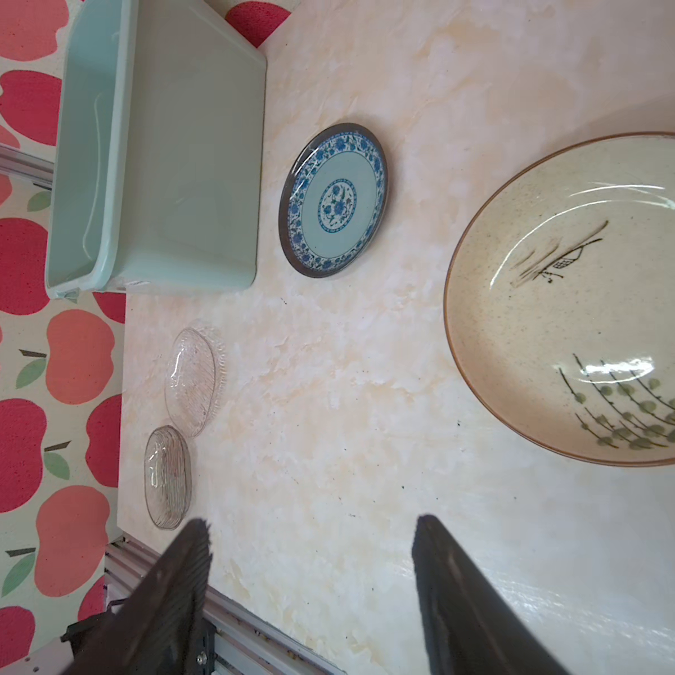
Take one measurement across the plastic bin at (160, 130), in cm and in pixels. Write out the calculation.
Actual span: about 29.5 cm
Edges: (57, 145), (261, 155)
Span in pixels = sqrt((261 - 57)^2 + (155 - 145)^2) = 204 px
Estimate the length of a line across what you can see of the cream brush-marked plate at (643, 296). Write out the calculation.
Actual span: about 16.9 cm
Edges: (644, 133), (644, 464)
Span in pixels = 464 - 133 = 331 px
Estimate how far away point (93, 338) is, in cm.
83.0
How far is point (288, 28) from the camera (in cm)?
49.7
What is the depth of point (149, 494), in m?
0.632
